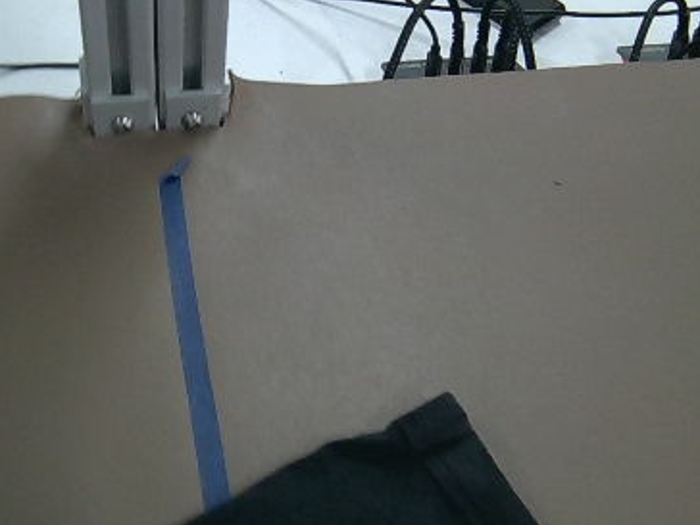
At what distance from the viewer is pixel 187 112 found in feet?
1.339

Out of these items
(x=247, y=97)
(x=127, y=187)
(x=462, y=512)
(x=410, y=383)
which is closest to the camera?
(x=462, y=512)

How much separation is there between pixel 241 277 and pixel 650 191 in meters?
0.206

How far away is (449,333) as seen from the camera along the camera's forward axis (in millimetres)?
377

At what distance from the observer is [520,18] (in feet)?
1.723

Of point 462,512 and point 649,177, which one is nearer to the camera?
point 462,512

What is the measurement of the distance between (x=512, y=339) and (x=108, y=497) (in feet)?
0.580

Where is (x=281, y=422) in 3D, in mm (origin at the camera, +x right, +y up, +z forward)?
(-26, -61, 340)

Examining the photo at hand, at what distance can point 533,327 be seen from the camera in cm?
38.5

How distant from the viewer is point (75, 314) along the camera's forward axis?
35.2 cm

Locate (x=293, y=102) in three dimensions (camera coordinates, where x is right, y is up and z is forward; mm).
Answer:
(-28, 79, 443)

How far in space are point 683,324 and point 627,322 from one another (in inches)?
0.98

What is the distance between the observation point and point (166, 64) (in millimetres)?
384

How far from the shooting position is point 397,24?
664 millimetres

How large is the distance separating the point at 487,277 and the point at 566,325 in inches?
1.52

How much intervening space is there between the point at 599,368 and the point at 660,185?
0.385 feet

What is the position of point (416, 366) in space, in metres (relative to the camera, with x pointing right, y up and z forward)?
(0.027, -0.042, 0.365)

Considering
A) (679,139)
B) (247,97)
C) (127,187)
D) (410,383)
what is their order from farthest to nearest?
(679,139) > (247,97) > (127,187) > (410,383)

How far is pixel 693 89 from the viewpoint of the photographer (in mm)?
496

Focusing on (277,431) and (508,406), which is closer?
(277,431)

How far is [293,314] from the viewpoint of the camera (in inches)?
14.56

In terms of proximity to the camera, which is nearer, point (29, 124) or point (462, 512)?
point (462, 512)

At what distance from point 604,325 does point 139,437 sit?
20.2cm
